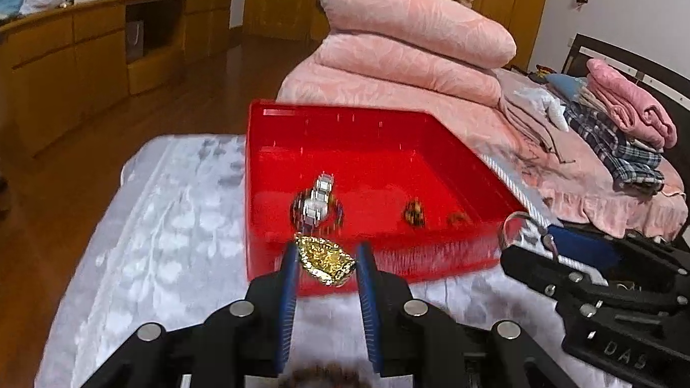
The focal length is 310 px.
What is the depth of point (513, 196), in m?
0.27
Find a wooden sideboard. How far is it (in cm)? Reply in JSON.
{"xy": [82, 73], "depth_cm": 110.6}
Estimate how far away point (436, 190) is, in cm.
37.8
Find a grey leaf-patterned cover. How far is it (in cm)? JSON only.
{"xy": [164, 257], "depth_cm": 22.7}
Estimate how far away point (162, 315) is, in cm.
18.3
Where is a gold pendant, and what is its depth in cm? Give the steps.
Position in the image: (323, 257)
Endpoints: (294, 236), (348, 278)
Size in the image = √((348 - 294)² + (278 - 236)²) = 68 px
Physical size ≈ 2.9 cm
Depth = focal length × physical size / size in the image = 310 × 2.9 / 68 = 13.2 cm
